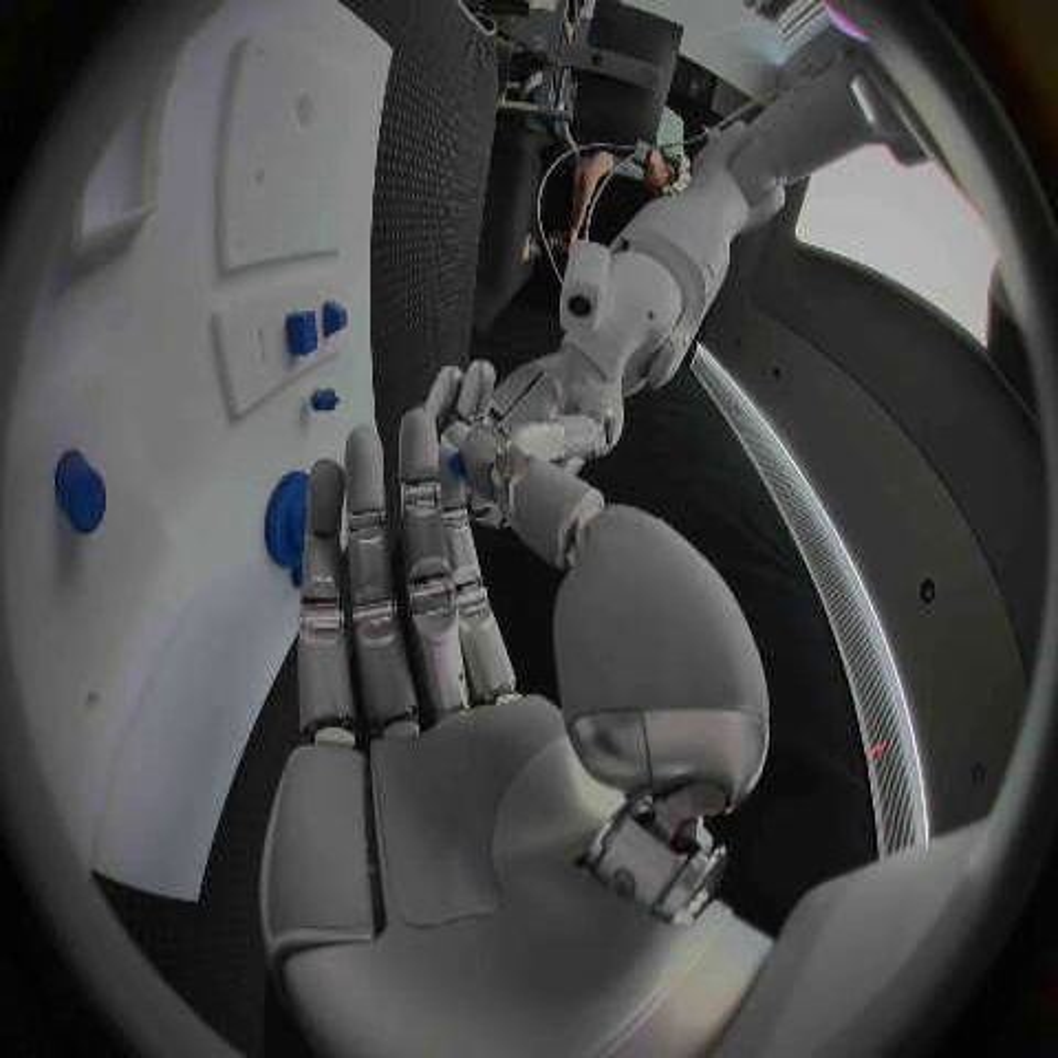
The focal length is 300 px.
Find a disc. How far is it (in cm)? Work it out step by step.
Position in the image: (289, 525)
Edges: (282, 566), (289, 472)
Size in pixels = √((289 - 282)² + (566 - 472)²) = 94 px
Physical size ≈ 5.7 cm
Distance from the camera = focal length × physical size / size in pixels = 300 × 5.7 / 94 = 18.2 cm
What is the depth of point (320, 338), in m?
0.174
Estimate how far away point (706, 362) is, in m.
2.348
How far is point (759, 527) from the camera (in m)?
1.305
